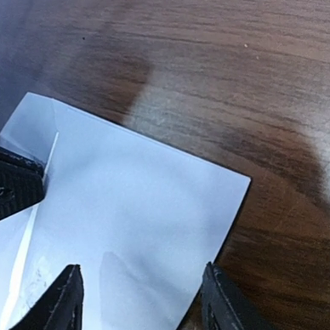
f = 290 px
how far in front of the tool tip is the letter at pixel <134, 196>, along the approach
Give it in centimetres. 3.1 centimetres
